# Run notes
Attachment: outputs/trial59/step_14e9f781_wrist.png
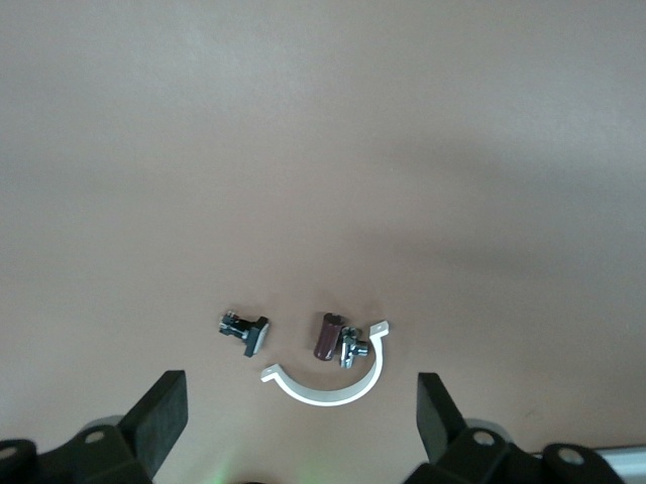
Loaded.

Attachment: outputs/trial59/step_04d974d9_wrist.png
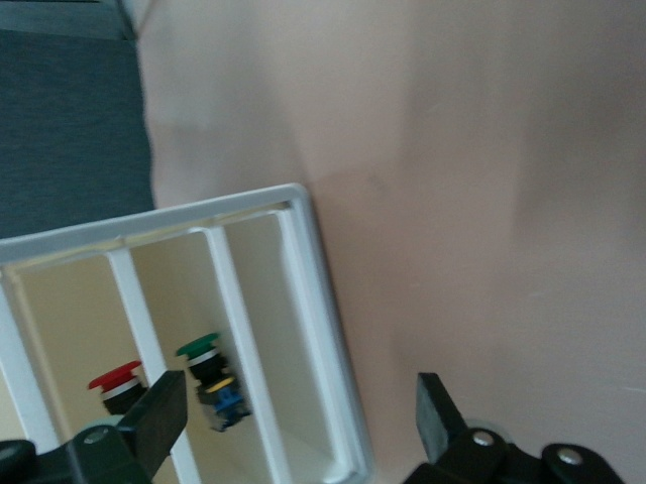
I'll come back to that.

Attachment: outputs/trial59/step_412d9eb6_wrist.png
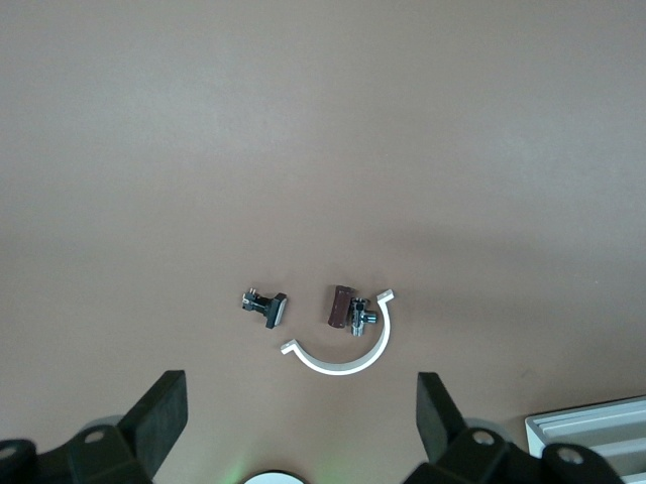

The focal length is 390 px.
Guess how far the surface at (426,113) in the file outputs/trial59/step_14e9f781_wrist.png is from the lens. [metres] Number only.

0.452

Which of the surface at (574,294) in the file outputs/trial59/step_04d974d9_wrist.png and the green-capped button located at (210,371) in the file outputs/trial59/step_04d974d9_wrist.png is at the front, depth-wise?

surface at (574,294) in the file outputs/trial59/step_04d974d9_wrist.png

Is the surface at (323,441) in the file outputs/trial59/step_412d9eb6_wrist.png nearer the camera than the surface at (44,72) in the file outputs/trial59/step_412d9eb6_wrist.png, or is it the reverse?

surface at (44,72) in the file outputs/trial59/step_412d9eb6_wrist.png

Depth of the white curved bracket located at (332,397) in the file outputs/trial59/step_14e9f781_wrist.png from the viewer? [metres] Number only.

0.580

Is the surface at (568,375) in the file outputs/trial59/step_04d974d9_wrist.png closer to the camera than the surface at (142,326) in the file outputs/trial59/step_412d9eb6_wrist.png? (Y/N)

Y

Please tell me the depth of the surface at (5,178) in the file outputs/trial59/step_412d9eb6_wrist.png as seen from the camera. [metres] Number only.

0.594

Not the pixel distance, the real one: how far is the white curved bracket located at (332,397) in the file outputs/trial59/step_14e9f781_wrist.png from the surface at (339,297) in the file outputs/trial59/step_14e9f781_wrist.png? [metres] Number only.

0.159

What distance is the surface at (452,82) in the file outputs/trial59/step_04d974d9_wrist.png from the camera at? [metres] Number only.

0.219

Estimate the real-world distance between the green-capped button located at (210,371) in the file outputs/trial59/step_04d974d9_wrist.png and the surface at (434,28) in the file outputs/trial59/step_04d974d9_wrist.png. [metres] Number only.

0.304

